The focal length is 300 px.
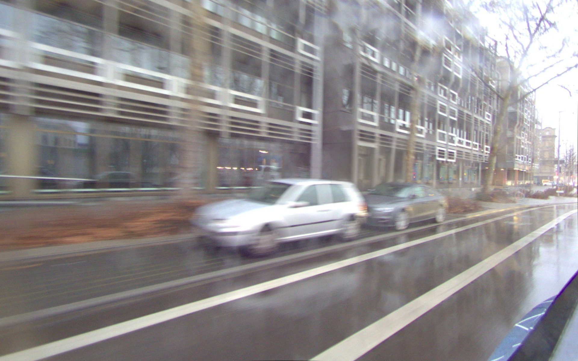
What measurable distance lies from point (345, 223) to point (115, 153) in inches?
905

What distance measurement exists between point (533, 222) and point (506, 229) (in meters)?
3.09

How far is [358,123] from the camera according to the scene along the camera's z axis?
58.8 feet

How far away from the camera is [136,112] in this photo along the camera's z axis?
1208 centimetres

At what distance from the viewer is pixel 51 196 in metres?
11.1

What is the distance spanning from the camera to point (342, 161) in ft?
61.9

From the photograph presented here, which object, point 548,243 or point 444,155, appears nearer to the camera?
point 548,243

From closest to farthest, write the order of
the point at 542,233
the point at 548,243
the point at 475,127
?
the point at 548,243
the point at 542,233
the point at 475,127

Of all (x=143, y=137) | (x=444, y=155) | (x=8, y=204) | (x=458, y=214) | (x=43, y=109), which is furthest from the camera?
(x=444, y=155)

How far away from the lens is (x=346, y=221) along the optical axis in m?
7.07

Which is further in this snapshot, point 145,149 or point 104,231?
point 145,149

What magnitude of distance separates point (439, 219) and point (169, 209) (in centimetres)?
902

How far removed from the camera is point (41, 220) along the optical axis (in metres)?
6.81

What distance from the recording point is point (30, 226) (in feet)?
18.5

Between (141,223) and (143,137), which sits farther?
(143,137)

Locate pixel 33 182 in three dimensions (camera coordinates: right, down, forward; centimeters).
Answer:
(-913, 18, 1084)

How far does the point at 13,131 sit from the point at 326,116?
50.1ft

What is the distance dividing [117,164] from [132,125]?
501 inches

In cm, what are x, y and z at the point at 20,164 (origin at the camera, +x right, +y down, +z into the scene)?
(-943, -44, 1065)

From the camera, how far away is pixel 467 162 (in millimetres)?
36996

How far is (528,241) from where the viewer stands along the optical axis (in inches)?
293

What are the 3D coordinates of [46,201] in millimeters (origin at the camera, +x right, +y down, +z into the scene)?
(-8544, 844, 10716)

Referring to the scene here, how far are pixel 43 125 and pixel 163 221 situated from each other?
788 cm
